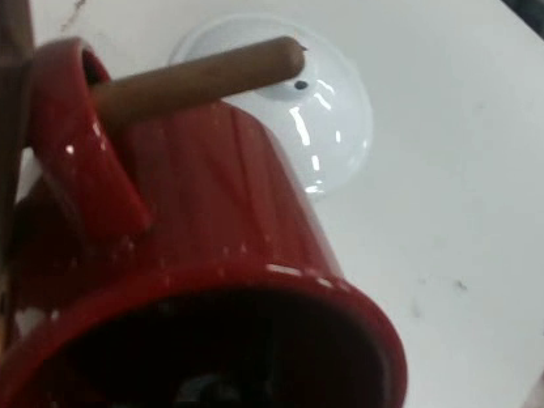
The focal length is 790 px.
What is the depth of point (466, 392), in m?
0.490
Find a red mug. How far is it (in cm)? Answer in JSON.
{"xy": [208, 237], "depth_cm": 16.8}
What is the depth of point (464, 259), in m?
0.529
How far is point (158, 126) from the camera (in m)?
0.206
